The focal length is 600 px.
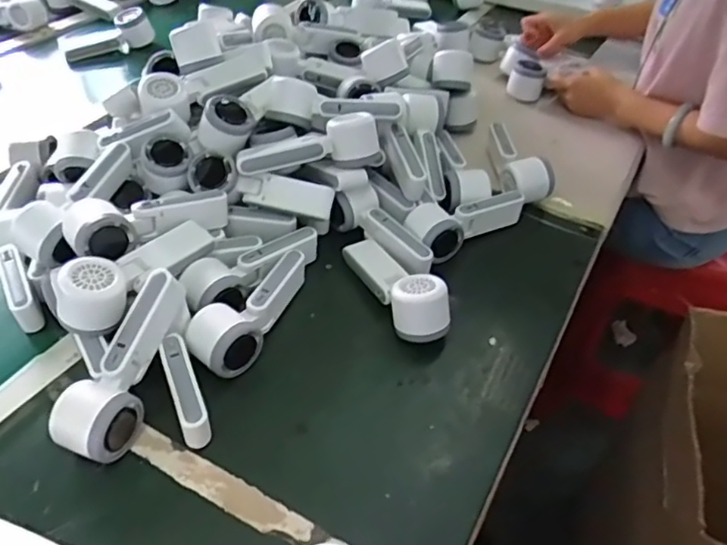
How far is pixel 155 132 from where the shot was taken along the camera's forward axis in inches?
27.57

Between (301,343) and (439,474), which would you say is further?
(301,343)

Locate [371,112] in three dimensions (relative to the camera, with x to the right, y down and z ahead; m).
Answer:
(0.009, -0.192, 0.719)

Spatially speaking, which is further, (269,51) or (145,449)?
(269,51)

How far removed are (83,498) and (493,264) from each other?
1.688 feet

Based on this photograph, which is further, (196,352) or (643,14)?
(643,14)

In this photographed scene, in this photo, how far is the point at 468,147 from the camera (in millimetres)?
961

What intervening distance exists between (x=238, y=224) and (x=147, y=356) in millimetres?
210

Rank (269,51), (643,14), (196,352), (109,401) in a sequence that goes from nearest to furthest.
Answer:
(109,401), (196,352), (269,51), (643,14)

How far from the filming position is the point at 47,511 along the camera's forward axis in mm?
485

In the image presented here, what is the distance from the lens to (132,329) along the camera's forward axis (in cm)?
52.4

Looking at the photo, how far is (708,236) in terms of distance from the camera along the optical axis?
3.200 feet

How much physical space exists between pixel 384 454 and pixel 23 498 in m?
0.300

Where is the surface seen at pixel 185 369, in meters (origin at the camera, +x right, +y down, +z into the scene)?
(-0.161, 0.088, 0.542)

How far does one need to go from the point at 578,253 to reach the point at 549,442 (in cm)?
77.3

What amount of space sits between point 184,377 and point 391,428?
0.195m

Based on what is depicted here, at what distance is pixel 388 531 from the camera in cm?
49.4

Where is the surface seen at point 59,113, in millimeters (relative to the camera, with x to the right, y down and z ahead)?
(-816, -427, 1610)

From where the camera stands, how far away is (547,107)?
40.19 inches

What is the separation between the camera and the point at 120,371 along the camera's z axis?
1.691ft

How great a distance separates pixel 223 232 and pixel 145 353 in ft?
0.650

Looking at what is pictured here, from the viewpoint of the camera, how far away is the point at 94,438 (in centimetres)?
49.0

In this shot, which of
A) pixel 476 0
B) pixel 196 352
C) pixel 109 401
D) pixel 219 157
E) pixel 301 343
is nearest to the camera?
pixel 109 401
